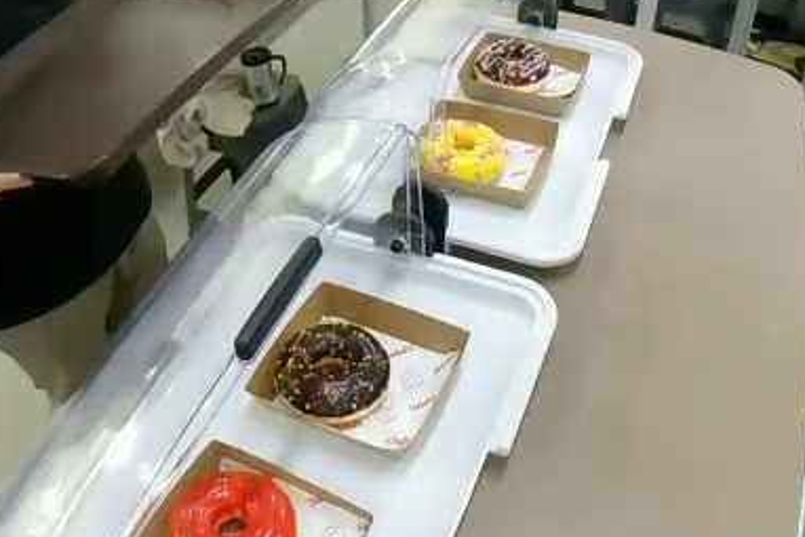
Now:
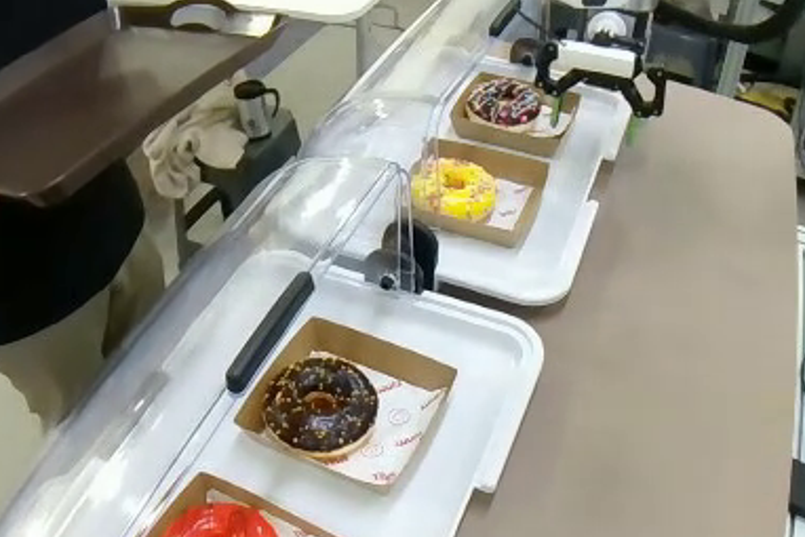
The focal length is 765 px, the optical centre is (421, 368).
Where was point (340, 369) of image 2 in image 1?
[351, 334]
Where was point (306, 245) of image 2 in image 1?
[314, 209]
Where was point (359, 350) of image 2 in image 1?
[370, 314]
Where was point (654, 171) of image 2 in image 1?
[665, 130]
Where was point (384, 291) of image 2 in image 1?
[394, 254]
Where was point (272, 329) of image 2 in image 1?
[281, 294]
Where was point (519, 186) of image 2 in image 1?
[529, 146]
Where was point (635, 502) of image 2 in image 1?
[651, 464]
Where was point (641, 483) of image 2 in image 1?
[657, 444]
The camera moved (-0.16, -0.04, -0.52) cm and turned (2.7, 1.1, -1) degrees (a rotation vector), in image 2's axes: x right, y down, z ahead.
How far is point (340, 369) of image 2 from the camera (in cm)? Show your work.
In image 1: (351, 334)
Lens distortion: small
Corrected for the turn = (351, 334) rotated by (-2.7, -1.1, 1) degrees = (337, 369)
Shift in x = 337 - 340 = -3 px, too small to triangulate
Estimated depth ≈ 63.3 cm
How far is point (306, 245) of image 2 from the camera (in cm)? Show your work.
In image 1: (314, 209)
Lens distortion: small
Corrected for the turn = (314, 209) rotated by (-2.7, -1.1, 1) degrees = (302, 244)
Shift in x = 302 - 306 = -4 px, too small to triangulate
Estimated depth ≈ 50.6 cm
